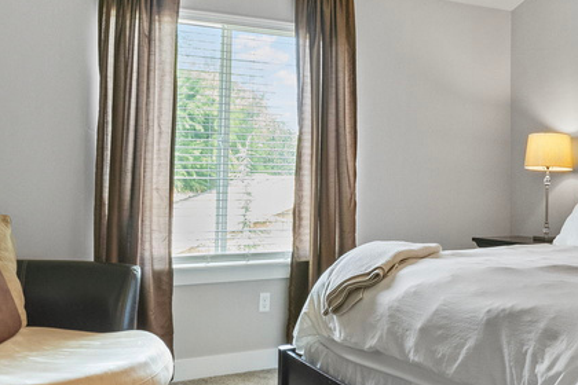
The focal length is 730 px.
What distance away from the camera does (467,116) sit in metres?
5.09

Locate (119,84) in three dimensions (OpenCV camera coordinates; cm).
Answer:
(-87, -57, 402)

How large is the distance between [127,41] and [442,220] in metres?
2.36

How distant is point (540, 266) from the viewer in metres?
2.67

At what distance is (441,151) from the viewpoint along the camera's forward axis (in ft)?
16.4

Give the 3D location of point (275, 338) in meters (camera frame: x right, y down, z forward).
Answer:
(-0.06, 0.90, 4.51)

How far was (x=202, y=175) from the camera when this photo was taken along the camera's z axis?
4392mm

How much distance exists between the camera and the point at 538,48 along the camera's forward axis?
4.95 meters

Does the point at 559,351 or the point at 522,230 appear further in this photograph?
the point at 522,230

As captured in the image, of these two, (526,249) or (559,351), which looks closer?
(559,351)

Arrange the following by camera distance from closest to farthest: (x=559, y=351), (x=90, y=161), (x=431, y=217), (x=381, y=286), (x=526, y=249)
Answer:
1. (x=559, y=351)
2. (x=381, y=286)
3. (x=526, y=249)
4. (x=90, y=161)
5. (x=431, y=217)

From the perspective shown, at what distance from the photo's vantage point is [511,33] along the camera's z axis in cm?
524

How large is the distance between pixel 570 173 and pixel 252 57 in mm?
2208

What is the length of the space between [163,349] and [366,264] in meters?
0.96

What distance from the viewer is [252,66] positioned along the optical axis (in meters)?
4.52

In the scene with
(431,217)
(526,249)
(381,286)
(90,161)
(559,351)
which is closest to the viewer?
(559,351)

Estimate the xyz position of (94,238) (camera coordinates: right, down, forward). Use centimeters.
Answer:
(-99, 24, 401)

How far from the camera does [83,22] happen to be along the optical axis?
4083 mm

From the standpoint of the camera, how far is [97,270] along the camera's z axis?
359cm

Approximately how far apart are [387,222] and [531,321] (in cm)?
291

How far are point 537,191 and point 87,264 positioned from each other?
299 centimetres

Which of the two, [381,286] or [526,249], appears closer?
[381,286]

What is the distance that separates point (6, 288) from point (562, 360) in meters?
2.52
